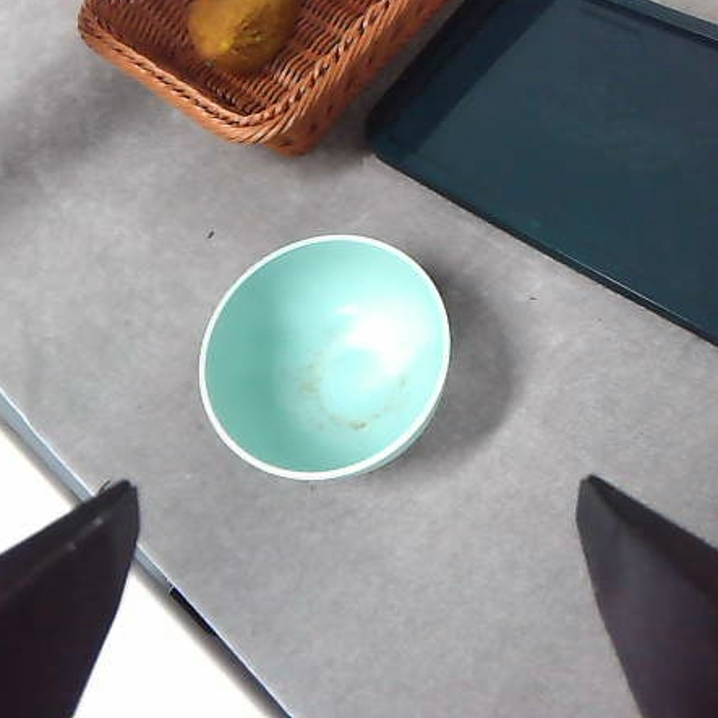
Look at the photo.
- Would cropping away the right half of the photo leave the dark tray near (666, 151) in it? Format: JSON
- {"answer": "no"}
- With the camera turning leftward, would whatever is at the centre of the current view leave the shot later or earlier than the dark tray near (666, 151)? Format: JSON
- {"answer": "later"}
